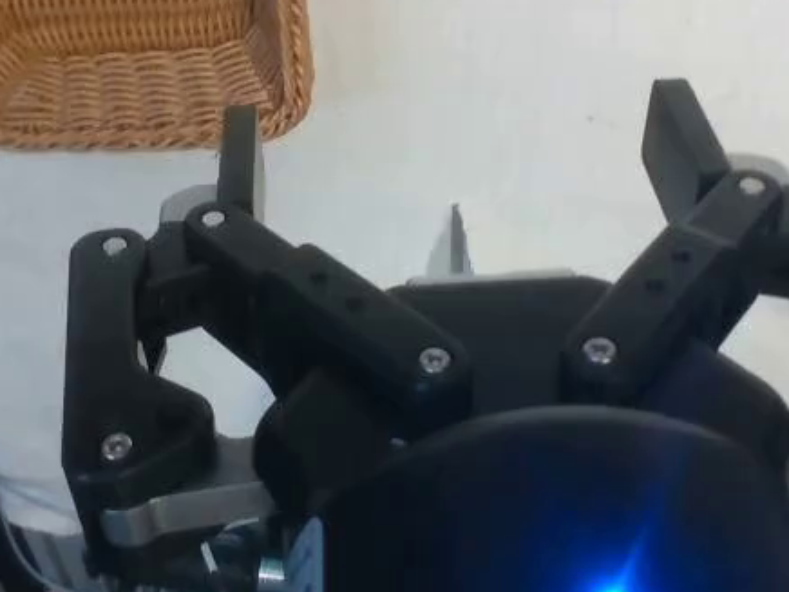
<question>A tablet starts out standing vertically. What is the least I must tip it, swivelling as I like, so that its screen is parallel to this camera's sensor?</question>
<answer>About 42 degrees.</answer>
